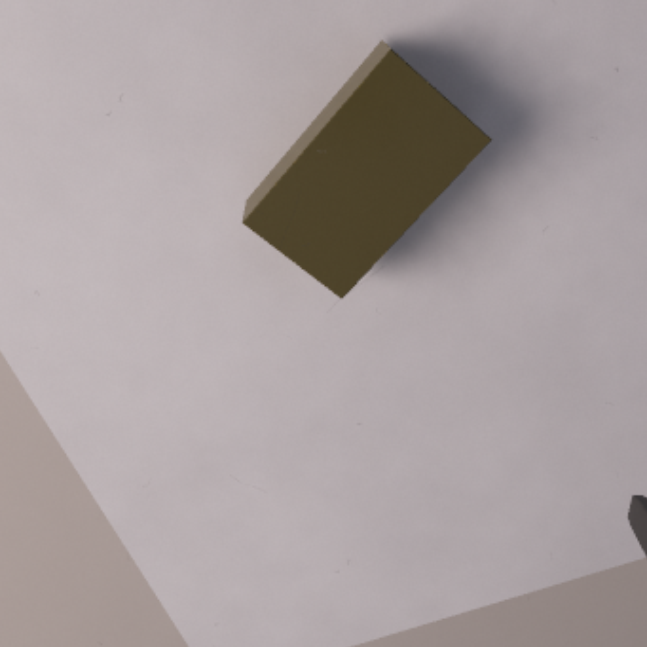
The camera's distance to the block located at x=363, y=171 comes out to 22 cm.
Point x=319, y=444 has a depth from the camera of 30 cm.
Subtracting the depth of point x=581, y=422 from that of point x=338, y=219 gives -7 cm.
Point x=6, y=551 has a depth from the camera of 32 cm.
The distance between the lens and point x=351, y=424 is 29 cm.
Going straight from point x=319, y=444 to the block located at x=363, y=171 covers 12 cm.
